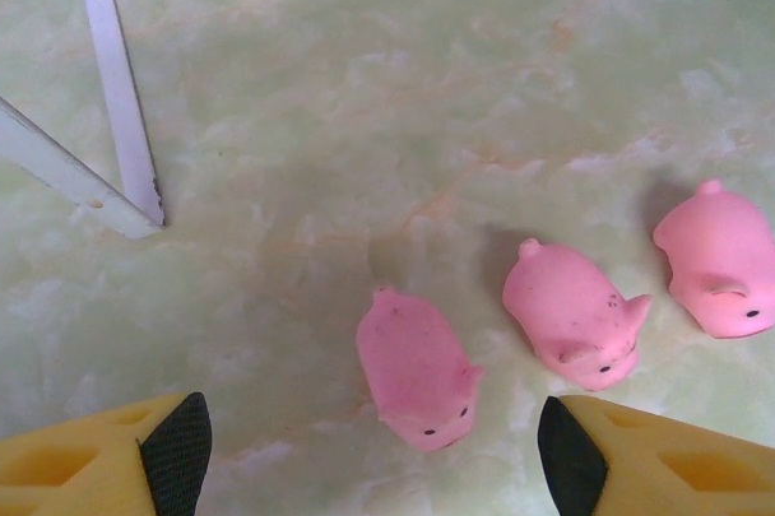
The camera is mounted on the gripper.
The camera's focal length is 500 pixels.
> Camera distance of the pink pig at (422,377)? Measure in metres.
about 0.141 metres
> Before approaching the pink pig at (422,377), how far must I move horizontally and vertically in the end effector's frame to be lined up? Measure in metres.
0.013 metres to the right / 0.032 metres down
